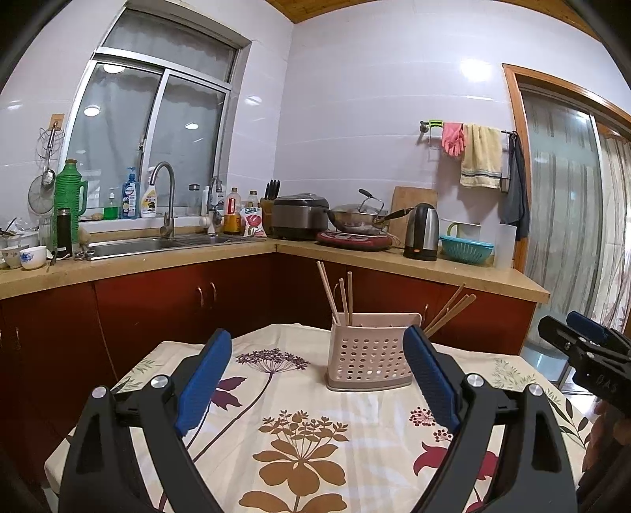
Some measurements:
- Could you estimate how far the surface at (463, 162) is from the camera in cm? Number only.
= 101.7
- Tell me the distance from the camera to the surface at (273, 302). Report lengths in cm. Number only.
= 114.7
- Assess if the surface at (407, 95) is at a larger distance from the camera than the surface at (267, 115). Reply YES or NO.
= NO
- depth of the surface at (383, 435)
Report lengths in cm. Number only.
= 31.3
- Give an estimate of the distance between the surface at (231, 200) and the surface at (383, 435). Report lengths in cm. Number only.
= 131.0
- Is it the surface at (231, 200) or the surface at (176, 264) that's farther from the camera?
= surface at (231, 200)
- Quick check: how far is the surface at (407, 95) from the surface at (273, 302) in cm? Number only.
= 146.8
